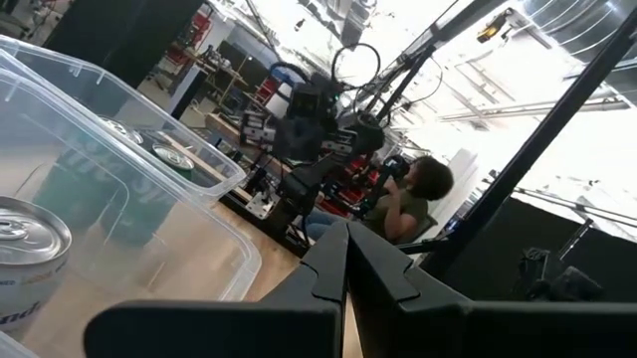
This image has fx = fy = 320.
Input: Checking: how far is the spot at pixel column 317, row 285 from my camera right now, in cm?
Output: approx. 6.4 cm
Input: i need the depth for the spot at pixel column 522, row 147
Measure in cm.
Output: approx. 72.7 cm
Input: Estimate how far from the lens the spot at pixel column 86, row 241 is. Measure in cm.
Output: approx. 29.0 cm
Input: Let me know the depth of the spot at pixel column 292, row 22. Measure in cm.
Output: approx. 458.2 cm
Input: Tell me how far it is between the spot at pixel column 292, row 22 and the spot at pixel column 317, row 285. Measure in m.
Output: approx. 5.085 m
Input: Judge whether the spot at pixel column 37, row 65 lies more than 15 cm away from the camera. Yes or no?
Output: yes
